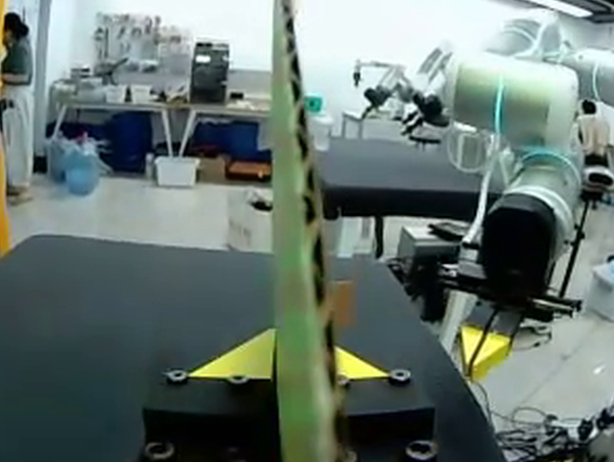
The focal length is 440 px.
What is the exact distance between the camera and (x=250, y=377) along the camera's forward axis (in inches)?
3.62

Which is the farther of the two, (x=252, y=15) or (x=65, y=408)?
(x=252, y=15)

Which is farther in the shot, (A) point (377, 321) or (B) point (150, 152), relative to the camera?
(B) point (150, 152)

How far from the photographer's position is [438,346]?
0.545m

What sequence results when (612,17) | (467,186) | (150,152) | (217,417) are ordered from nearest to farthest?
(217,417), (467,186), (150,152), (612,17)

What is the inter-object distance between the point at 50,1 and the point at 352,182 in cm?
423.7

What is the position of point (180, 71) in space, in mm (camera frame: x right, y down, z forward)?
(-1416, -1752, 4514)

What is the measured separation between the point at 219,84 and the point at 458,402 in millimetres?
4253

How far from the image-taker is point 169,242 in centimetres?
273.8

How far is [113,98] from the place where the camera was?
4074 millimetres

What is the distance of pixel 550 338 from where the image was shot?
1.940m

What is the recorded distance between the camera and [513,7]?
4680mm

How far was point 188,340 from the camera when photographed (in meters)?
0.508

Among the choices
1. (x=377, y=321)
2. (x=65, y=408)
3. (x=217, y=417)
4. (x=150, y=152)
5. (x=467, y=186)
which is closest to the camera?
(x=217, y=417)

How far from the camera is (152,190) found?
383.3 cm

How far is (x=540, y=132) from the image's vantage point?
0.482m

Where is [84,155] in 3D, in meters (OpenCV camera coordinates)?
(-1.909, -0.611, 3.388)

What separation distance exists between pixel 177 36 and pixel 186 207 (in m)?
2.236

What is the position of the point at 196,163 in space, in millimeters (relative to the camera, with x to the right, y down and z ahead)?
(-1038, -627, 4013)

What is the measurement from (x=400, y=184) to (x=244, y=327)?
1020mm

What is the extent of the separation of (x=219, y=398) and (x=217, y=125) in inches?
177.88

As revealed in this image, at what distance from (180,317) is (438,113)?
1.243 m

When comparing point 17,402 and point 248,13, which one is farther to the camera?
point 248,13
